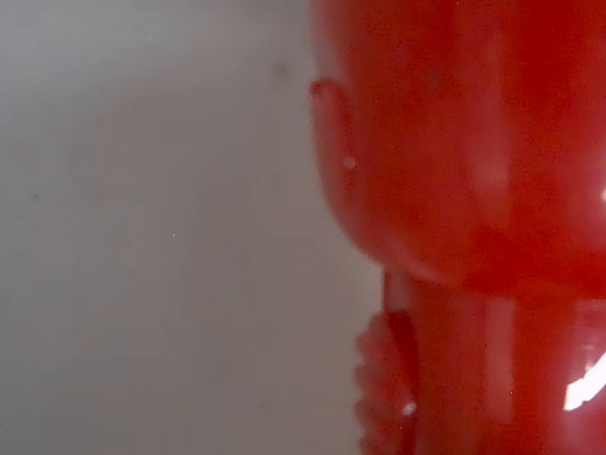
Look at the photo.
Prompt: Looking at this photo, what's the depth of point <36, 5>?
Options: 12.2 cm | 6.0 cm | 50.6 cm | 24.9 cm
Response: 12.2 cm

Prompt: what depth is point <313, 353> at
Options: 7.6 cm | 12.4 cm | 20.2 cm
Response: 12.4 cm

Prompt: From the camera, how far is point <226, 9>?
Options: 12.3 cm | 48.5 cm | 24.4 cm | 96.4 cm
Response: 12.3 cm

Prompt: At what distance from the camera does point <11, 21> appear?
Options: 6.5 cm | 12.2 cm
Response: 12.2 cm

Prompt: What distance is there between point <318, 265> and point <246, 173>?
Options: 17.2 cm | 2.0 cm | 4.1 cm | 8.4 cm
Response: 2.0 cm

